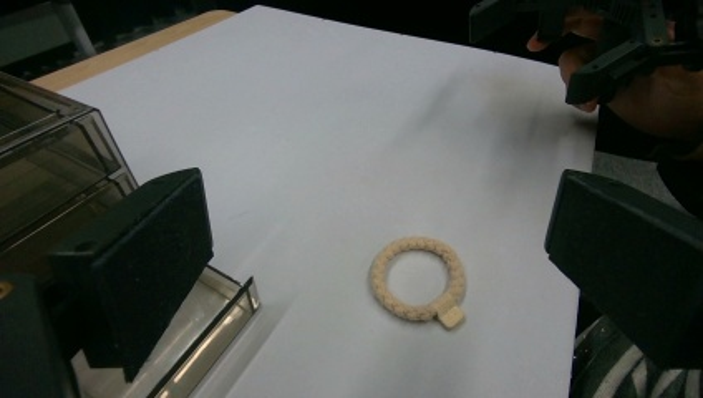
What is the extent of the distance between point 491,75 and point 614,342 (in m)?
0.307

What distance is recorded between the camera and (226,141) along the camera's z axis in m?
0.319

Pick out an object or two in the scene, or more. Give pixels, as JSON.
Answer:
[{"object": "ring", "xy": [416, 277]}]

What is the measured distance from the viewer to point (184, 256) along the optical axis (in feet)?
0.263

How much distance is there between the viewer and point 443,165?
29.7 cm

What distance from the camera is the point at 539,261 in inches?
8.91

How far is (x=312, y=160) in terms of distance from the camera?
0.302 m

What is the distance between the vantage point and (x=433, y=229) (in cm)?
24.6

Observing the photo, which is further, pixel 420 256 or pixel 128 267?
pixel 420 256

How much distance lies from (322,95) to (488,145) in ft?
0.571

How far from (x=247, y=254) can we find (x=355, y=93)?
22.1 centimetres

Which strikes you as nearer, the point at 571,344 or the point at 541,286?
the point at 571,344

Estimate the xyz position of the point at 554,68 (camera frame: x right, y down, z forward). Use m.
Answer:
(0.246, -0.155, 0.428)

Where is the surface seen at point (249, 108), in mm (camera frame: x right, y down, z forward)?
(-100, -90, 358)

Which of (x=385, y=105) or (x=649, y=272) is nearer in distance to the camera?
(x=649, y=272)

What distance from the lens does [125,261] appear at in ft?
0.206

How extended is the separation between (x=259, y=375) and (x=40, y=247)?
4.53 inches

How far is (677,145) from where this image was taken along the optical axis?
30.7 cm
